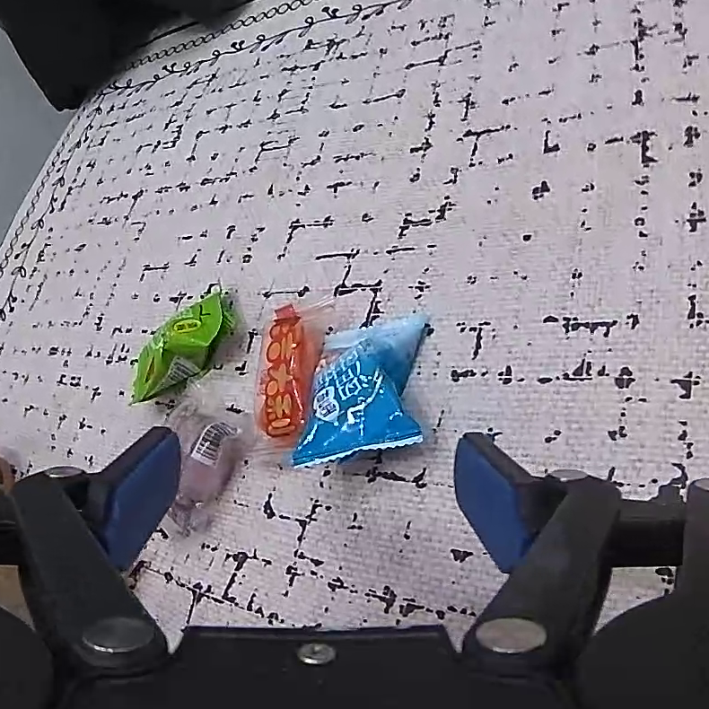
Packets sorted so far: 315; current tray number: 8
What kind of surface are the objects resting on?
They are resting on a pale woven cloth with a pattern of broken dark lines.
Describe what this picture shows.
A gripper with blue pads hovers over a few small, colourful wrapped packets on a pale patterned cloth.
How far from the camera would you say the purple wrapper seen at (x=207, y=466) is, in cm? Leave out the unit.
25.7
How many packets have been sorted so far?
So far, 315 packets have been sorted.
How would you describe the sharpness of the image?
Somewhat soft and grainy
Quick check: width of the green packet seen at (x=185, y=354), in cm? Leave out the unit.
3.0
